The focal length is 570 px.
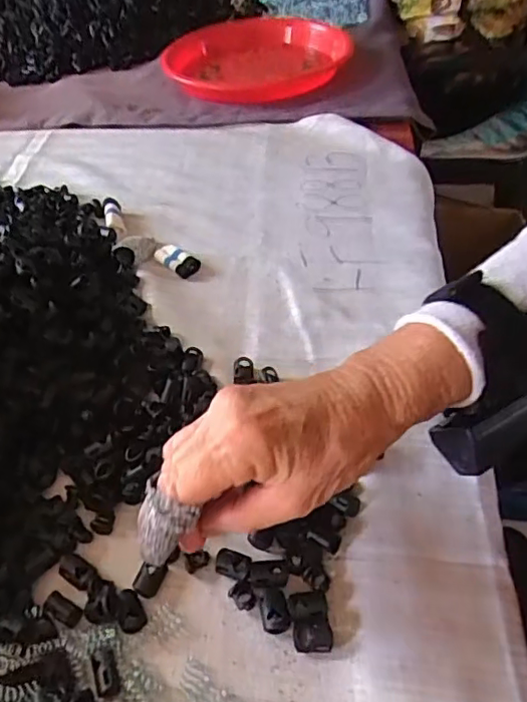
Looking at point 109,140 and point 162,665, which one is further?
point 109,140

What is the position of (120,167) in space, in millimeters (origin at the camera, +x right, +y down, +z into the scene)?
(-156, -200, 615)

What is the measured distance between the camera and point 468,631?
0.950ft

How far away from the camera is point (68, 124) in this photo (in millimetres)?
690

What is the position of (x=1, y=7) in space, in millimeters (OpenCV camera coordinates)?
(-426, -558, 904)

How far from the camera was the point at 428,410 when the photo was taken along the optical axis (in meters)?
0.278

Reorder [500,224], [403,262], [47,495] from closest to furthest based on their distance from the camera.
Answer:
[47,495]
[403,262]
[500,224]

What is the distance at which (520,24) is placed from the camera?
0.729 metres

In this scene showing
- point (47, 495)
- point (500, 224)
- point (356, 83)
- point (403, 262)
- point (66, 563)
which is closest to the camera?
point (66, 563)

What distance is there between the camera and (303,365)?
40.8 cm

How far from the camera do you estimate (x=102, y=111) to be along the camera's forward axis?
27.23 inches

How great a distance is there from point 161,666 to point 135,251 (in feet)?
1.075

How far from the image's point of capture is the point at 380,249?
485mm

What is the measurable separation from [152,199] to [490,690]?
1.576ft

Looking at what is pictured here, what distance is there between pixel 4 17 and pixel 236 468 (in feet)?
3.124

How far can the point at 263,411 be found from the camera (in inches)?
10.14

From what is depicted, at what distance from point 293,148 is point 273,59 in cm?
20.1

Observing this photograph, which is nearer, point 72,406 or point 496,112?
point 72,406

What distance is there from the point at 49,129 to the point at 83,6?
26.1 cm

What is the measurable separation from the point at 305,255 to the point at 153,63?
431 mm

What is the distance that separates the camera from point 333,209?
20.94 inches

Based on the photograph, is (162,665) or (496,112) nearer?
(162,665)

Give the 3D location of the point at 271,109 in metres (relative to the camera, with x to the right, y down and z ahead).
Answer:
(0.007, -0.272, 0.649)
